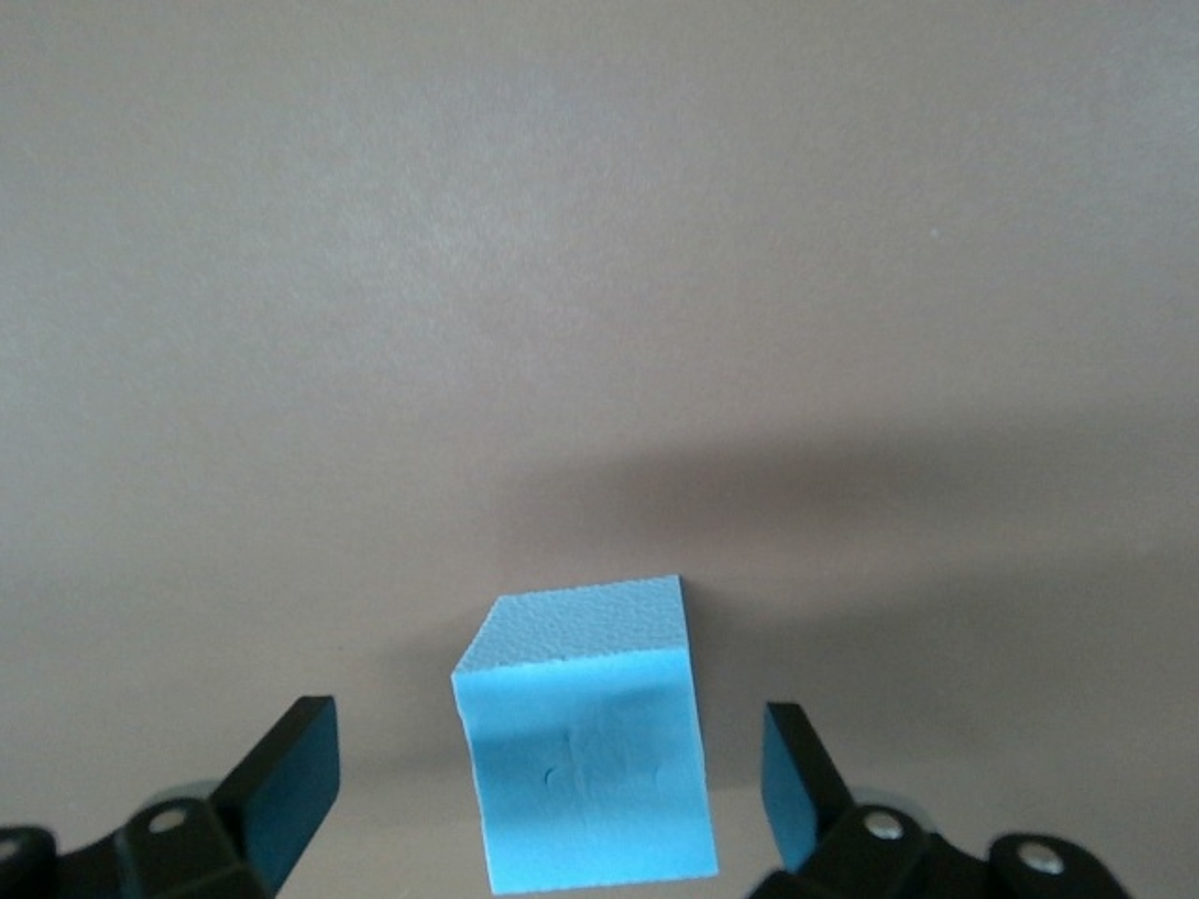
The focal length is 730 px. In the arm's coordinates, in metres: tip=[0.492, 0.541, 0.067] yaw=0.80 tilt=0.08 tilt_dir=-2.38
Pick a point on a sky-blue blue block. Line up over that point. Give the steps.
Sky-blue blue block: pixel (572, 678)
Going straight down, the gripper lands at: (559, 705)
Offset right in the picture ≈ 0.002 m
Offset up in the picture ≈ 0.006 m
Picture right, in the arm's axes = (cos(yaw), sin(yaw)) = (cos(0.80), sin(0.80)) = (0.697, 0.717)
Picture up, in the arm's axes = (-sin(yaw), cos(yaw)) = (-0.717, 0.697)
Move = offset right × picture right + offset up × picture up = 0.002 × (0.697, 0.717) + 0.006 × (-0.717, 0.697) = (-0.003, 0.006) m
New position = tip + move = (0.492, 0.541) + (-0.003, 0.006) = (0.489, 0.547) m
Distance to move = √((-0.003)² + 0.006²) = 0.007 m
Lined up before moving (within 0.02 m)? 0.007 < 0.02, so yes
